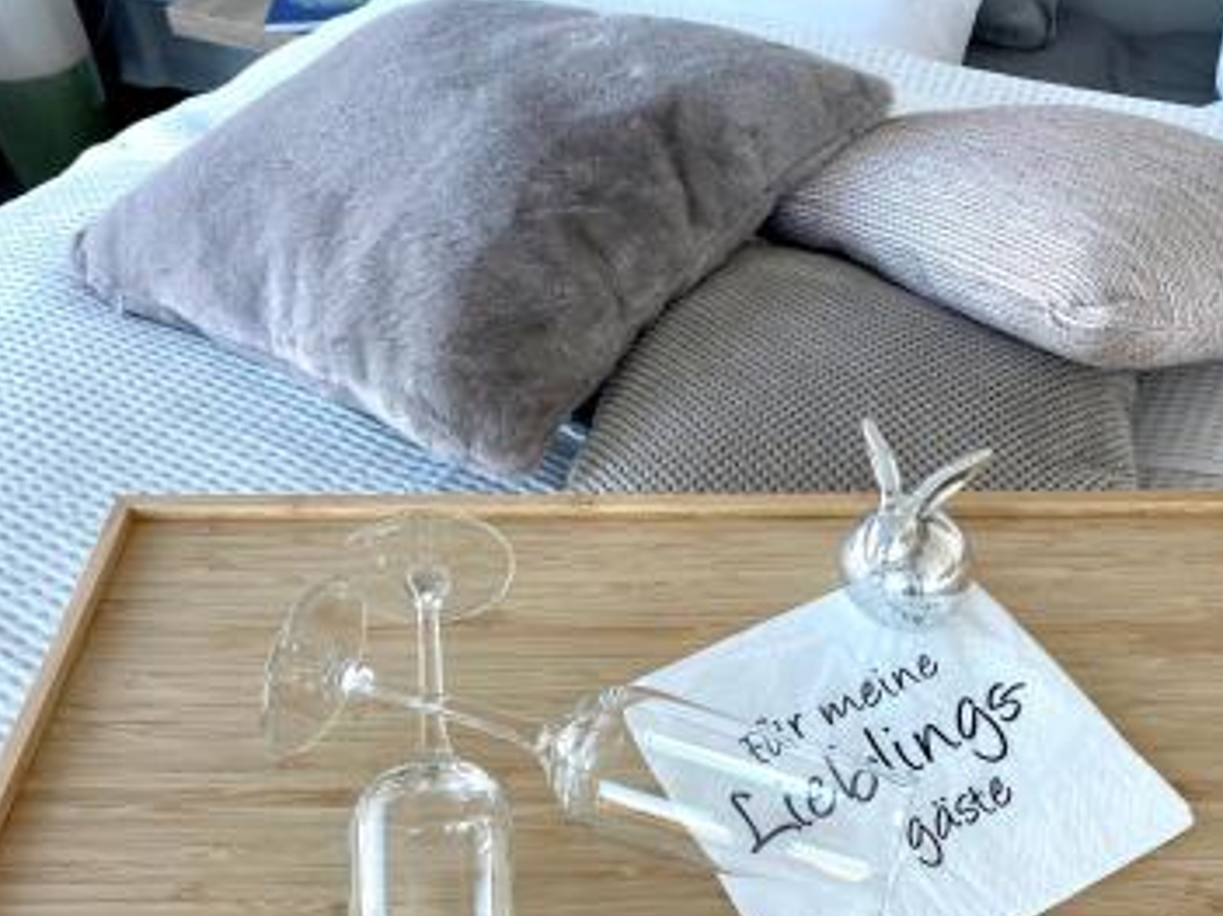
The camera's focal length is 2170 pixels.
Of the two, the surface at (594, 193) and the wine glass @ (625, 761), the one nearest the camera is the wine glass @ (625, 761).
Seen from the camera, the white napkin lies at a depth of 84.0 cm.
In camera coordinates, the wine glass stem @ (458, 715) has a depth of 85.7 cm.
The camera sees the surface at (729, 127) at a depth of 115.9 cm.
The camera's distance to the surface at (137, 416) is greater than its distance to the surface at (67, 910) by 35.6 cm.
The distance separating the wine glass @ (625, 761) and the white napkin @ (970, 799) is roughly 13.5 cm.
The distance from the surface at (67, 910) to the wine glass stem @ (458, 715) is 16.3 cm.
